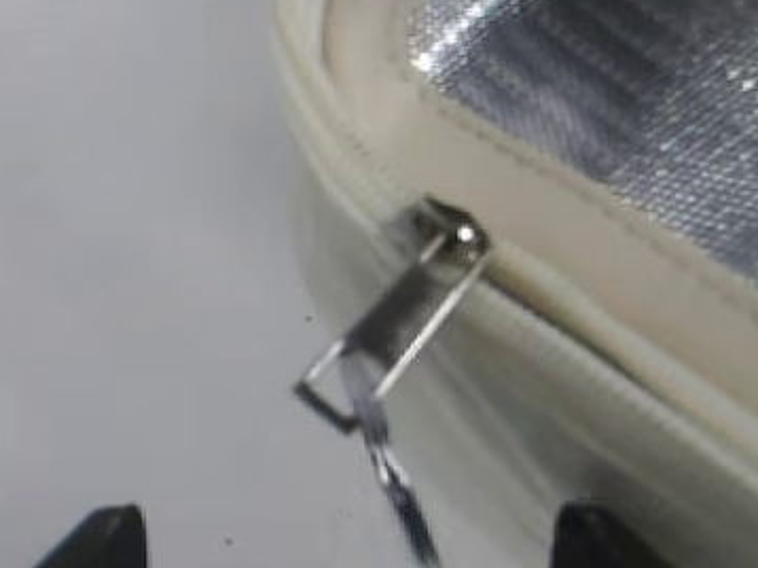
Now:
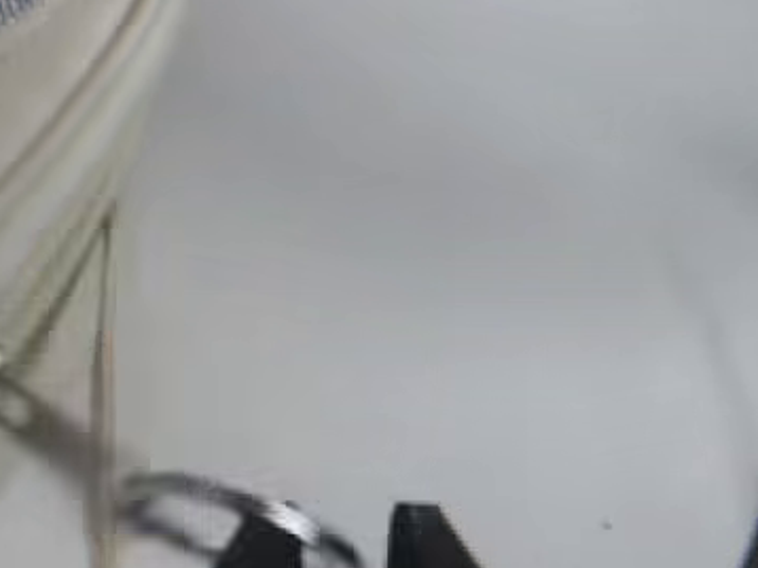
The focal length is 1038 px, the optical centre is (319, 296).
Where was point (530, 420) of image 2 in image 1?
out of view
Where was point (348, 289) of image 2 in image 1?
out of view
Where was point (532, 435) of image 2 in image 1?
out of view
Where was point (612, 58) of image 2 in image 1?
out of view
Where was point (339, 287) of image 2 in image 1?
out of view
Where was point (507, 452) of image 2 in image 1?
out of view
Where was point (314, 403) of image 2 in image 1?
out of view
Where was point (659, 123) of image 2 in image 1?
out of view
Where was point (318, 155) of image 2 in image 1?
out of view
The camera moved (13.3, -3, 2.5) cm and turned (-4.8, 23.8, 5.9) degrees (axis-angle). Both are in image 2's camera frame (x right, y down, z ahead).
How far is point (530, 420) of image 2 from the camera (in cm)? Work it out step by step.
Same point in image 1: out of view, so can't triangulate
Depth by eye ≈ 27.8 cm
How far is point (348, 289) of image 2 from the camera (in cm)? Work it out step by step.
Same point in image 1: out of view, so can't triangulate
Depth by eye ≈ 28.2 cm
